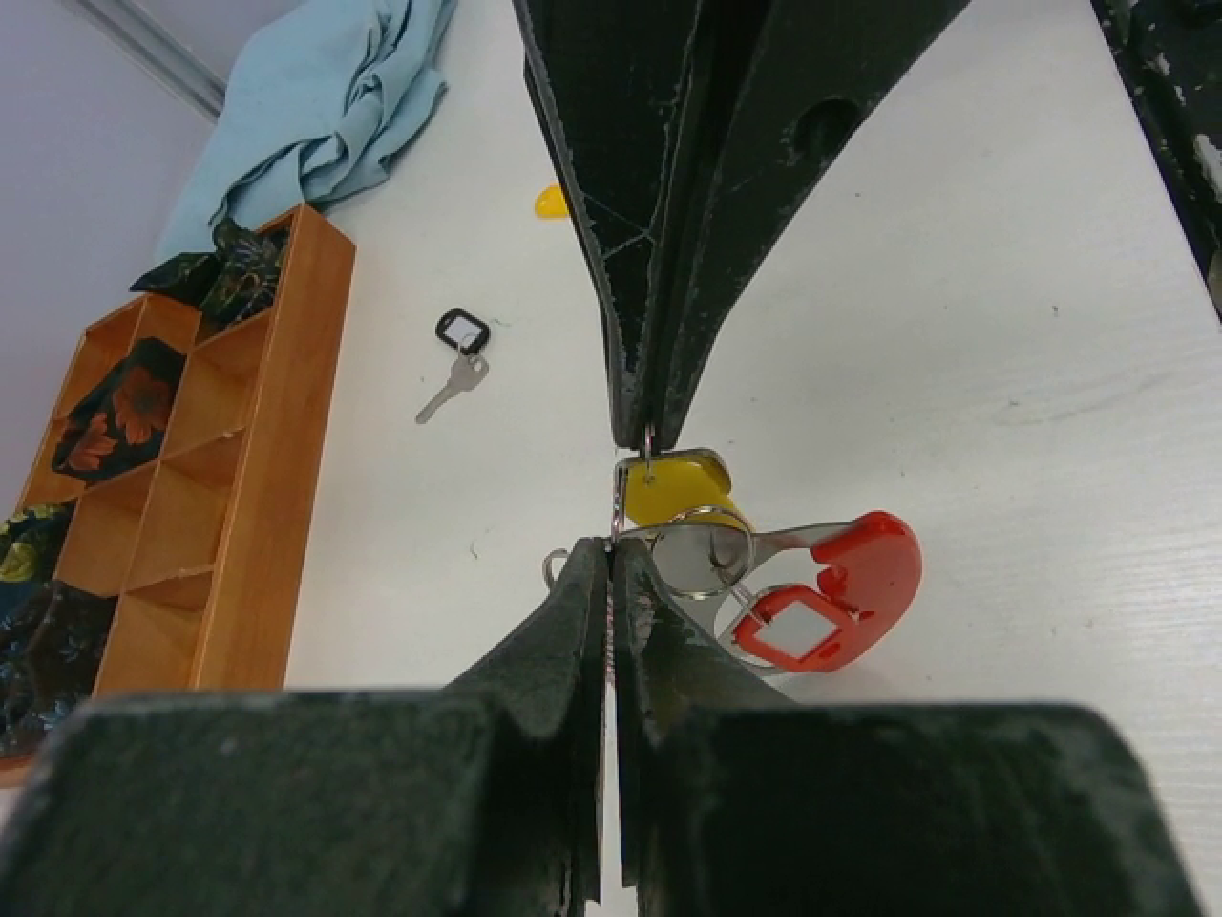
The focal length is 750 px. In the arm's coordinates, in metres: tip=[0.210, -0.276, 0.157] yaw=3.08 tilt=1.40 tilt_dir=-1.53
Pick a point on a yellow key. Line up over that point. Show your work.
Yellow key: pixel (680, 482)
Going straight down, the gripper lands at: (828, 678)
Gap right in the picture ≈ 0.015 m (measured parallel to the ground, though from here the point appears left of the landing spot)
Gap up in the picture ≈ 0.012 m
Picture right, in the arm's axes = (cos(yaw), sin(yaw)) = (cos(3.08), sin(3.08)) = (-0.998, 0.062)
Picture up, in the arm's axes = (-sin(yaw), cos(yaw)) = (-0.062, -0.998)
Move = gap right × picture right + gap up × picture up = 0.015 × (-0.998, 0.062) + 0.012 × (-0.062, -0.998) = (-0.016, -0.011) m
Goal = tip + move = (0.210, -0.276) + (-0.016, -0.011) = (0.194, -0.287) m
Length of the move = √((-0.016)² + (-0.011)²) = 0.019 m
Lined up already (within 0.02 m)? 0.019 < 0.02, so yes
